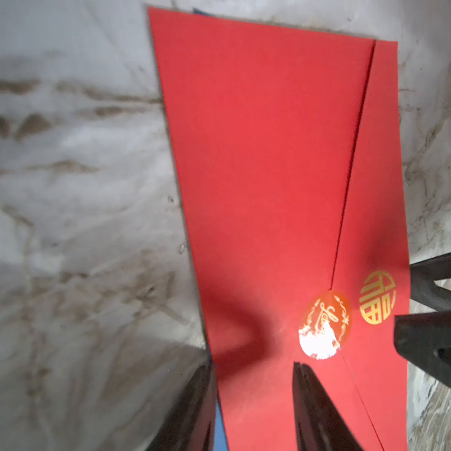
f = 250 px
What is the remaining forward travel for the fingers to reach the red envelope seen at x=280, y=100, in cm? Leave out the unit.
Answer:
4.3
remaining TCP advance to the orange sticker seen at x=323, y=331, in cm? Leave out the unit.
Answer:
2.4
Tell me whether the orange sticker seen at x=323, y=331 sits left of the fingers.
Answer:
Nope
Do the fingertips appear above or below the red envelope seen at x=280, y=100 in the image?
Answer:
Below
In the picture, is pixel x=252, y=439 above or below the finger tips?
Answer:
Below
